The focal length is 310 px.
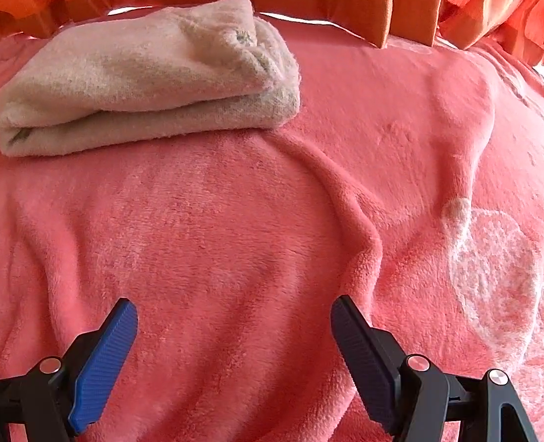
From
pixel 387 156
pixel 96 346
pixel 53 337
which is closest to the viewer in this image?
pixel 96 346

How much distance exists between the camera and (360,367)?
8.4 centimetres

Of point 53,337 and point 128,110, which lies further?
point 128,110

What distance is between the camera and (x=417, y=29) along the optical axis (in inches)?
14.73

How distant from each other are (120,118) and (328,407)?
20.4 centimetres

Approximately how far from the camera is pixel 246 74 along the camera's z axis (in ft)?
0.548

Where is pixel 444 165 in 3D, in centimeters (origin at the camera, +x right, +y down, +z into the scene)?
(14.2, -4.4, 21.7)

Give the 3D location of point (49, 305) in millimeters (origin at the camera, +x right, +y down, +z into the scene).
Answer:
(-103, 41, 111)

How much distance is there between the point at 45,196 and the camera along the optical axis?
15.1cm

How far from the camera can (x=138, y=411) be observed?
4.08 inches

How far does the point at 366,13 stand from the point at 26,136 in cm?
44.3

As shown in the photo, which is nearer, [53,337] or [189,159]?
[53,337]

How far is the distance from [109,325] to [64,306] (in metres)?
0.055

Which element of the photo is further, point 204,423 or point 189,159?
point 189,159

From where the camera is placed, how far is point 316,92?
25.3 centimetres

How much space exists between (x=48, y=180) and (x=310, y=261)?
17.3 cm

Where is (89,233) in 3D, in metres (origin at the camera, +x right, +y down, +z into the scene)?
(-0.099, 0.007, 0.145)

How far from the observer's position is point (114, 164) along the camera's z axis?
17.5 cm

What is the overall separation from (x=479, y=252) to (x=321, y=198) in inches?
4.73

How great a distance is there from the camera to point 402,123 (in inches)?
9.65

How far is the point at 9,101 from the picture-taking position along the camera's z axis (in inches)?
5.59

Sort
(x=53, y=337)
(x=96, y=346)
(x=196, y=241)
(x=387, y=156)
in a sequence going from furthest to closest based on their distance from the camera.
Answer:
1. (x=387, y=156)
2. (x=196, y=241)
3. (x=53, y=337)
4. (x=96, y=346)

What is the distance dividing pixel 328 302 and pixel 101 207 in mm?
134
